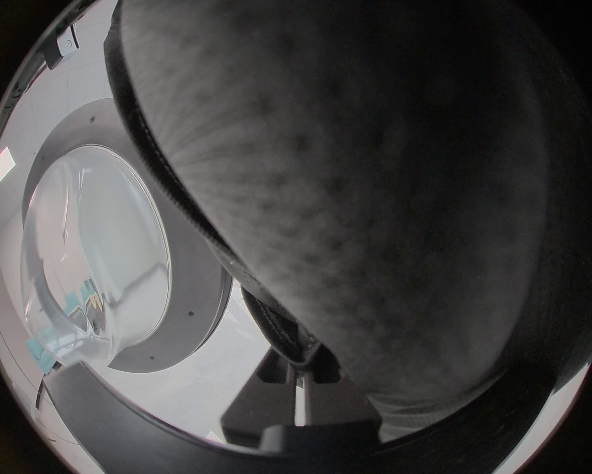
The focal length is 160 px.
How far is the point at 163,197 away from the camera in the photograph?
0.489 feet

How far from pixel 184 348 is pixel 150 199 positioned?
222mm

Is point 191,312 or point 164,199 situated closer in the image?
point 164,199

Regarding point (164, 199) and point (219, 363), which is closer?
point (164, 199)

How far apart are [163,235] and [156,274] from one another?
5.2 centimetres

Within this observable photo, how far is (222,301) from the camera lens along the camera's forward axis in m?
0.20

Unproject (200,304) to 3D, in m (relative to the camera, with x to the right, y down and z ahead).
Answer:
(-0.130, 0.092, 0.186)

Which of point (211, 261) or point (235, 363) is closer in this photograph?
point (211, 261)

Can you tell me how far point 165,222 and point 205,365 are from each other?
1.815 feet

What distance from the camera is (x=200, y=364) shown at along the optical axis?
1.372 feet

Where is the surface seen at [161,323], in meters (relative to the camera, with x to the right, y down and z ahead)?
(-0.192, 0.124, 0.167)

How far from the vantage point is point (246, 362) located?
1.295 ft

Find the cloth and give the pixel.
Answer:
[370,185]

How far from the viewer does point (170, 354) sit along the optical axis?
0.572 ft

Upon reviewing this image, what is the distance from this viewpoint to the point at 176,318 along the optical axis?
6.91 inches

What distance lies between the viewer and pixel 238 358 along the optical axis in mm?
416

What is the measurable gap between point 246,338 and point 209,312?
15.11 inches

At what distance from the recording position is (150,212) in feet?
0.48
